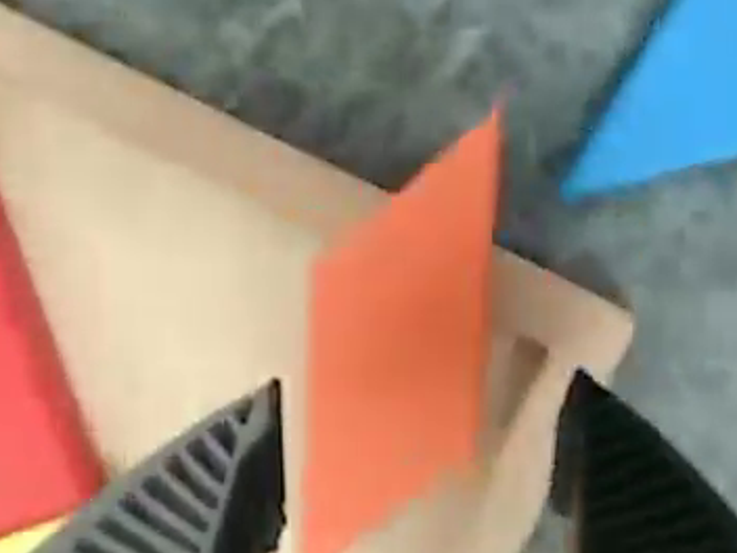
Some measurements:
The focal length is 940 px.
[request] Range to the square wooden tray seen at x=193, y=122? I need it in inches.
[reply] 6 inches
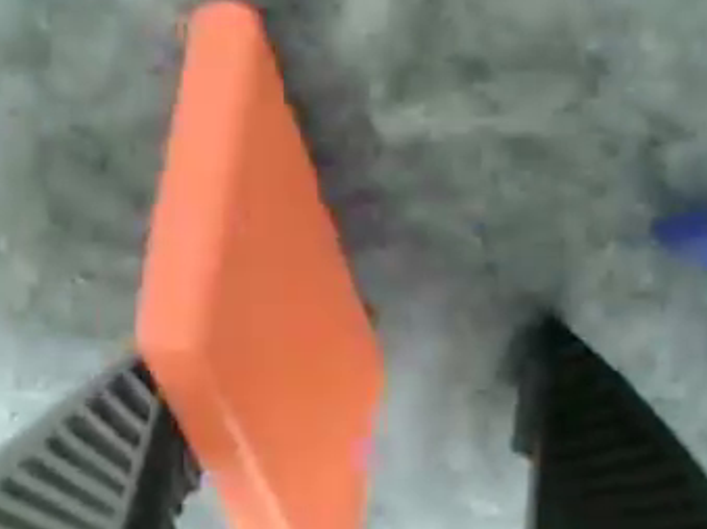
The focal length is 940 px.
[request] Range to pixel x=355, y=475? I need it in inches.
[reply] 5 inches
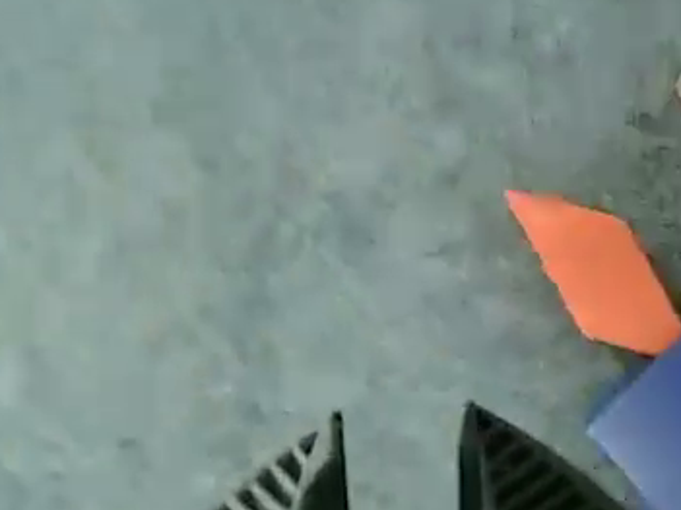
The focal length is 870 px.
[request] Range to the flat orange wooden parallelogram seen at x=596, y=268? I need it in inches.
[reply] 9 inches
